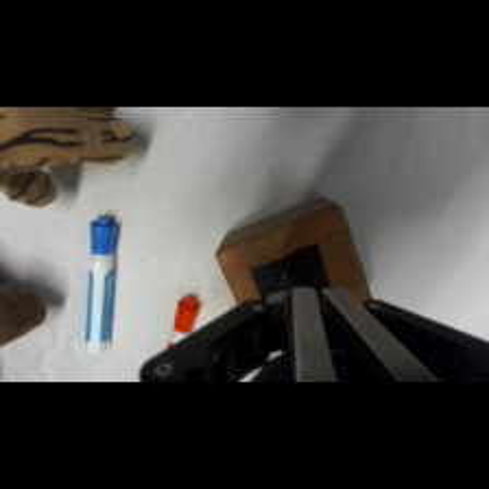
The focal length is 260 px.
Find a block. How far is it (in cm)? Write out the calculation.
Location: (293, 254)
Endpoints: (232, 289), (355, 245)
Size in the image = sqrt((355 - 232)^2 + (289 - 245)^2) = 131 px
Real size ≈ 8.5 cm
Distance from the camera = focal length * real size / size in the image = 260 * 8.5 / 131 = 16.9 cm
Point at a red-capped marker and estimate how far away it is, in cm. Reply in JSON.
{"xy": [186, 317], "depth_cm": 21.5}
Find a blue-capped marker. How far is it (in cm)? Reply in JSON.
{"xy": [101, 282], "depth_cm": 21.3}
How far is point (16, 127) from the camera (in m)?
0.131
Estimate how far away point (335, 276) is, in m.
0.171
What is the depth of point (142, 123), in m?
0.190
